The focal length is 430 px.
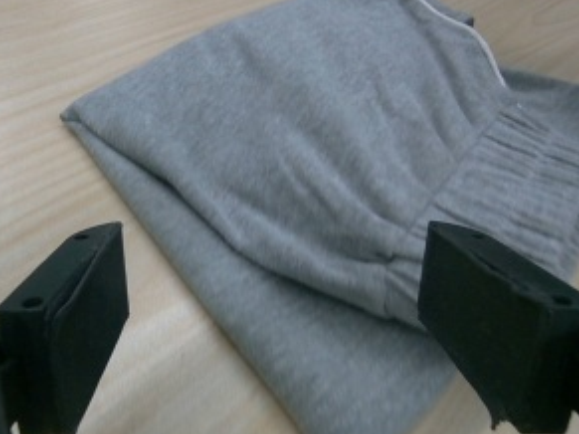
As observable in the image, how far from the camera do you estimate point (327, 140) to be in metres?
0.18

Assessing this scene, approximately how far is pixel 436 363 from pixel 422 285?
7.9 cm

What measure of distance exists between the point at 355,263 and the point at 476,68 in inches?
5.30

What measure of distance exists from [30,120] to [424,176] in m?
0.17

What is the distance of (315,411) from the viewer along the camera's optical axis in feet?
0.46

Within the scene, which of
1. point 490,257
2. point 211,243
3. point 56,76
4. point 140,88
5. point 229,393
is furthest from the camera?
point 56,76

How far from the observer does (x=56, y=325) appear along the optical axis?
6.1cm

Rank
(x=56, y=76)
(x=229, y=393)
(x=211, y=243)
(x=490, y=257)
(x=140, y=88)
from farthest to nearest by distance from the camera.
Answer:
(x=56, y=76) → (x=140, y=88) → (x=211, y=243) → (x=229, y=393) → (x=490, y=257)

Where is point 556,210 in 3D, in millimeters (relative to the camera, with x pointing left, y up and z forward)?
(-93, 2, 162)

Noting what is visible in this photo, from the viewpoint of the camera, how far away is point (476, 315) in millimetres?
81

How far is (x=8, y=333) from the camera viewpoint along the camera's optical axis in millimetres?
59

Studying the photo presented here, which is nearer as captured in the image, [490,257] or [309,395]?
[490,257]

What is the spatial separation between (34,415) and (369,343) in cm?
11.9

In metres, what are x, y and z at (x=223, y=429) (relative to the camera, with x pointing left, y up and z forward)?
(0.021, -0.067, 0.134)

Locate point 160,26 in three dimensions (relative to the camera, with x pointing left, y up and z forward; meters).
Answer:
(0.079, 0.117, 0.257)

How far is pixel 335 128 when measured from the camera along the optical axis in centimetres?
18.2

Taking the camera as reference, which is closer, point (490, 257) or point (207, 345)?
point (490, 257)

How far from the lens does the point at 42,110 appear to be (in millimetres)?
193

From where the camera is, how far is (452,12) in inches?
10.20

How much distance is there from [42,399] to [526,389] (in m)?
0.07

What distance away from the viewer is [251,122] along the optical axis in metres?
0.19

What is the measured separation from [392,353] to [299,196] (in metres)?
0.07

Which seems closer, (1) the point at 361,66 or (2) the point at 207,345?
(2) the point at 207,345
